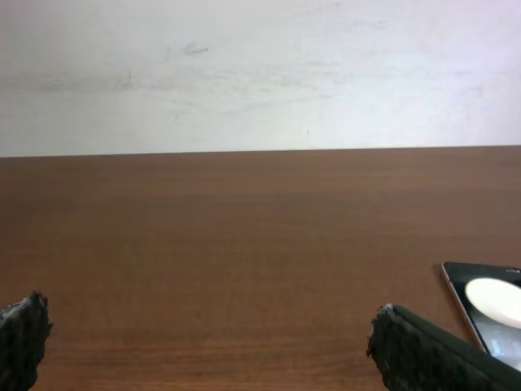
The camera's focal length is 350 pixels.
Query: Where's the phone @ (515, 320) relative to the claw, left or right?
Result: I'd say right.
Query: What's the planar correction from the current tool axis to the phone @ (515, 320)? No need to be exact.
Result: Go 24 centimetres to the right and 15 centimetres down.
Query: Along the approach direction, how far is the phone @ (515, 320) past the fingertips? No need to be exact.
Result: Approximately 14 centimetres.
